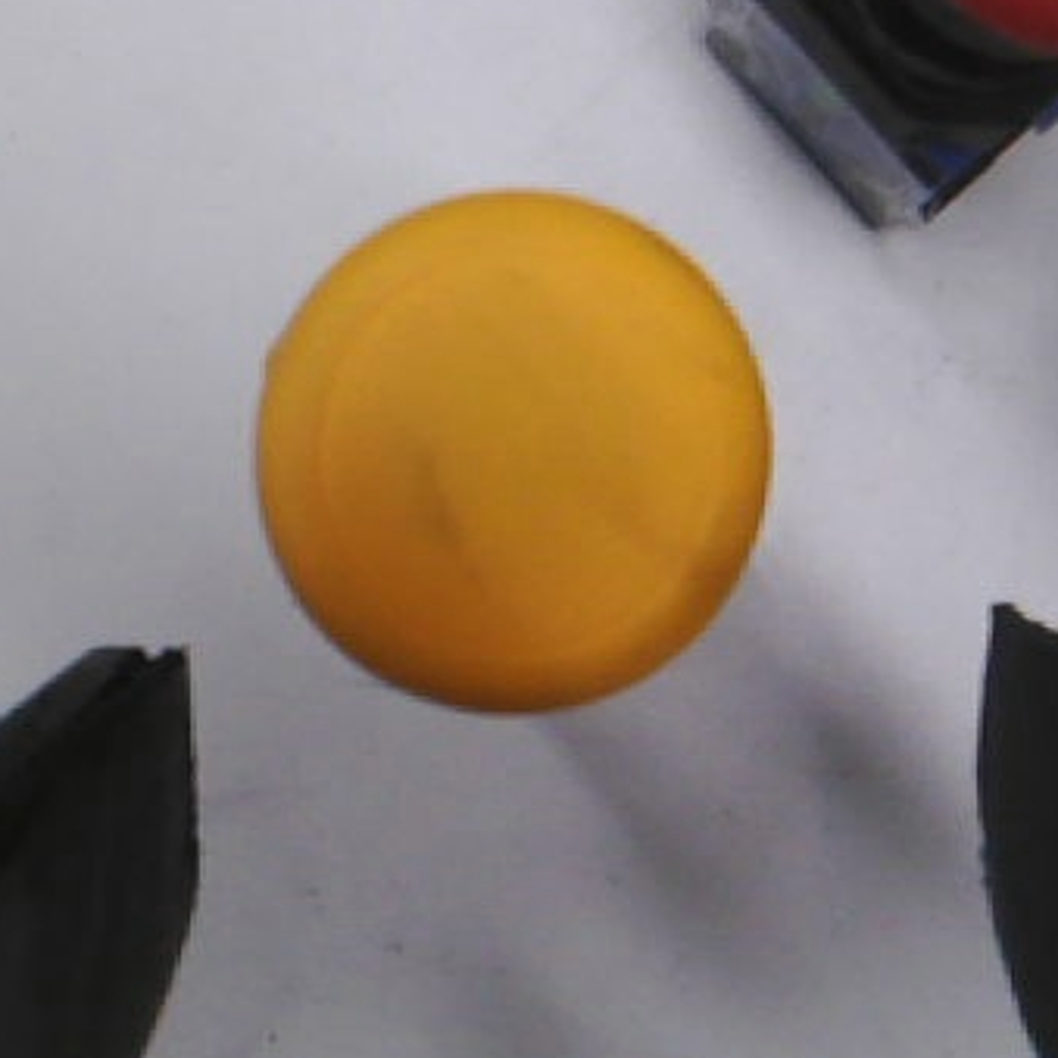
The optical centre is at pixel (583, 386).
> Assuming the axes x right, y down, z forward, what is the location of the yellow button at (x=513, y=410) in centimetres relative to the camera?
(-0.5, 0.2, 11.1)
